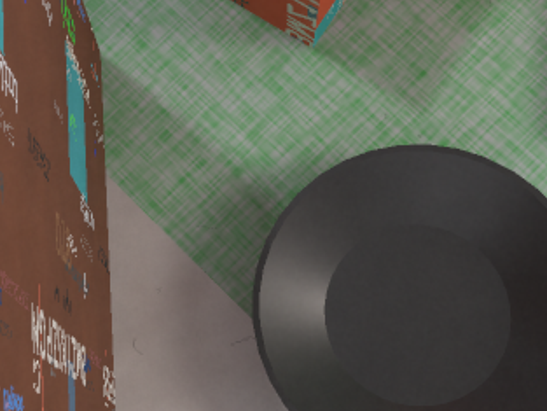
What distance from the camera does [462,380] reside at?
541mm

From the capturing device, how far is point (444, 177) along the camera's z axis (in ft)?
1.796

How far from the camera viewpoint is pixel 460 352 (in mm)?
543

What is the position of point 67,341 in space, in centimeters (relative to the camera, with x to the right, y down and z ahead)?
(-6.7, 4.4, 39.8)

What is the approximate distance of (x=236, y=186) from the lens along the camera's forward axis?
56.2 cm

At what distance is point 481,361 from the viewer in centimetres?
54.3

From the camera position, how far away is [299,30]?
564mm

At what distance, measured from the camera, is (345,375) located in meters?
0.539

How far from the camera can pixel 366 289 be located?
54.8 cm
